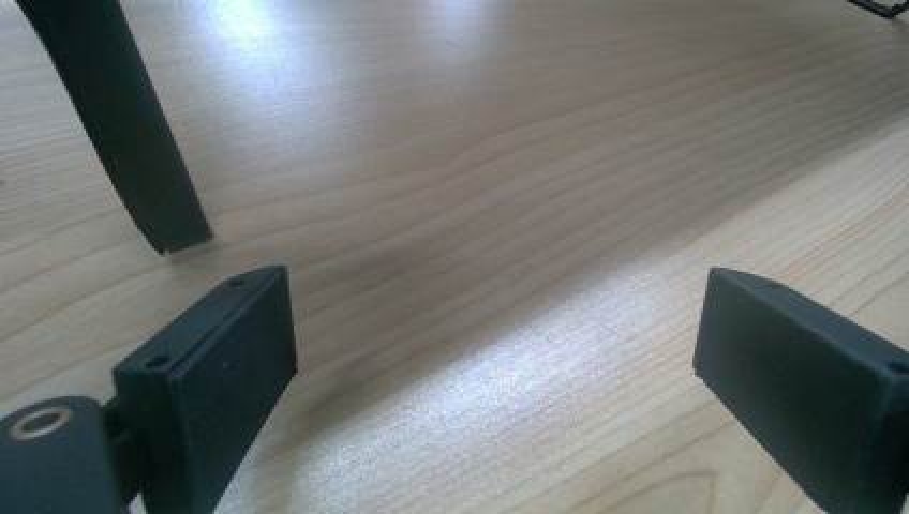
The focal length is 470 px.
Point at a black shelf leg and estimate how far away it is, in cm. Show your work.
Pixel: (125, 118)
Edges: (89, 131), (156, 97)
Size in pixels = sqrt((156 - 89)^2 + (131 - 97)^2) = 75 px
Real size ≈ 1.4 cm
Distance = focal length * real size / size in pixels = 470 * 1.4 / 75 = 8.8 cm
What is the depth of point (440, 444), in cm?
10.9
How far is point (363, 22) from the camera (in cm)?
22.3
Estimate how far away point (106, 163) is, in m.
0.099
